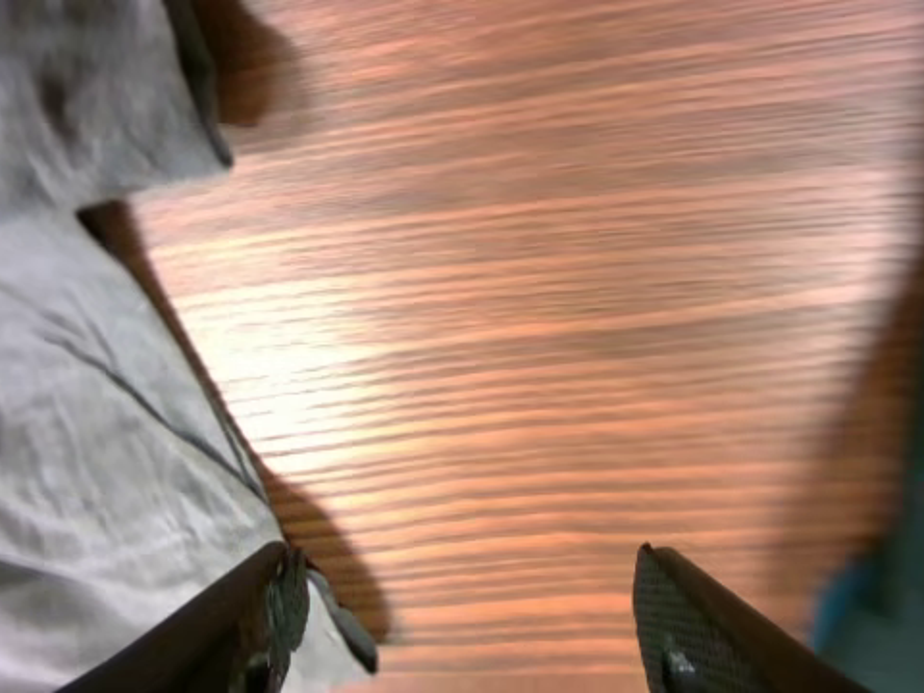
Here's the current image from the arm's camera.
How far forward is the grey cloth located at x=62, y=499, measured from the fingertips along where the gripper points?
I'd say 8.5 centimeters.
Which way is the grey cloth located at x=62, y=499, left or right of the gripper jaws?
From what I can see, left.
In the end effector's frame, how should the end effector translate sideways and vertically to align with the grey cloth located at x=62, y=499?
Go 12.9 centimeters to the left and 5.5 centimeters down.
